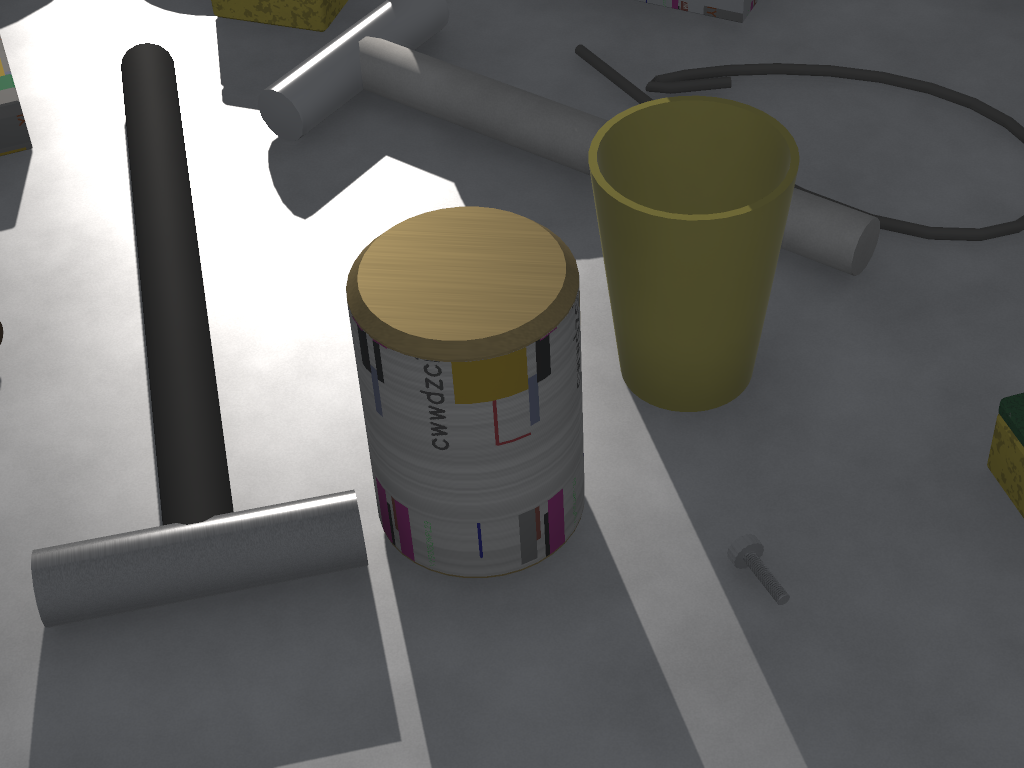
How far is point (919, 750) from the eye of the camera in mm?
534

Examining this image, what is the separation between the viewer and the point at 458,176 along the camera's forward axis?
76.1cm

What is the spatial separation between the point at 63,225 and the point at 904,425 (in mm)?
369

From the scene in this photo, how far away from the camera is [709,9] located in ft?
2.768

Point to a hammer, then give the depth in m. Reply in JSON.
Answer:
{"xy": [184, 418], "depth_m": 0.621}

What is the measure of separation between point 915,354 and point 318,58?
30.7 centimetres

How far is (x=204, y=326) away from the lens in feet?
2.187

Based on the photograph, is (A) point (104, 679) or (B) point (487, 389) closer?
(B) point (487, 389)

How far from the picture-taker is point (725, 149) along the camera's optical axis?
24.77 inches

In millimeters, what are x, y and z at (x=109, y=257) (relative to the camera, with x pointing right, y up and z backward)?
(-171, 54, -731)

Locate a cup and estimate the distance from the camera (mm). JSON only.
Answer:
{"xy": [691, 263], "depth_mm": 586}

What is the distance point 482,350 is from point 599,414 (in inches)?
5.47

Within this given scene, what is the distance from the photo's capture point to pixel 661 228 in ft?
1.892

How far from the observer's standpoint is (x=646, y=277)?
0.598m

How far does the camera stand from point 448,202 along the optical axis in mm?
748

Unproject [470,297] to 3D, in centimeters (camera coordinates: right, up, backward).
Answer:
(-1.3, 2.7, -53.2)

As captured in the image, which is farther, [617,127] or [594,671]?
[617,127]

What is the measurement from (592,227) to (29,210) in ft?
0.816

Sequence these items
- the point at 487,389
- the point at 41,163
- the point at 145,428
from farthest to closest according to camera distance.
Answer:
1. the point at 41,163
2. the point at 145,428
3. the point at 487,389
